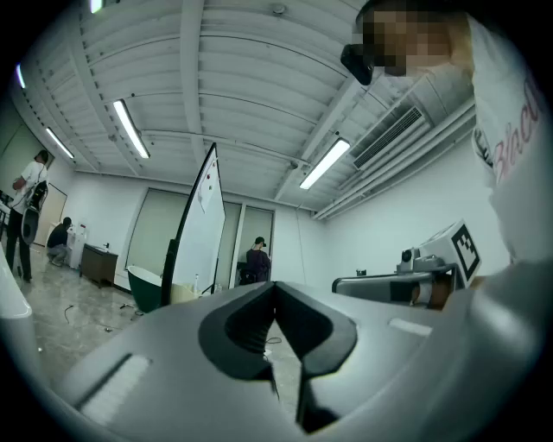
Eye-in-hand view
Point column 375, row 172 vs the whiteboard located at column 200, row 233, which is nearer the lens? The whiteboard located at column 200, row 233.
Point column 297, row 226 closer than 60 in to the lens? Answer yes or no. No.
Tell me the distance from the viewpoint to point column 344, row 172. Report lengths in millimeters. 2290 mm.
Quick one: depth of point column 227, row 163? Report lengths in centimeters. 228.6 cm.
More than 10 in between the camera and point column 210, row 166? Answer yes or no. Yes.
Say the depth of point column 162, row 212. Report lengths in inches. 101.8 in.
